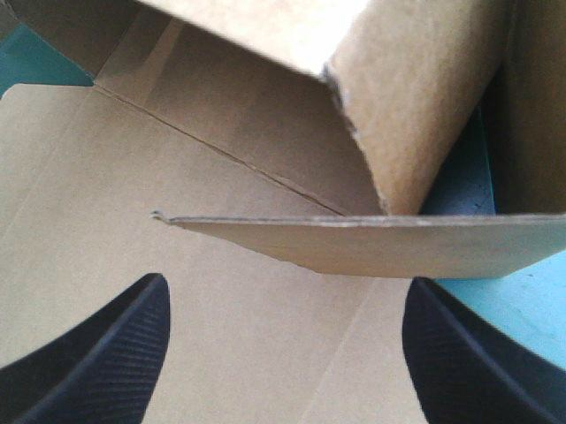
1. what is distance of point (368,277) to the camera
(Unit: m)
Approximately 0.252 m
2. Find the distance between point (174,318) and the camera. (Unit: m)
Approximately 0.285 m
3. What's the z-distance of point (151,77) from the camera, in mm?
Approximately 332 mm
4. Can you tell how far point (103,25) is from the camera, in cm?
Approximately 34.1 cm
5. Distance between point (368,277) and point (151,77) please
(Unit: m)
Approximately 0.217 m
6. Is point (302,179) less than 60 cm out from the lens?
Yes
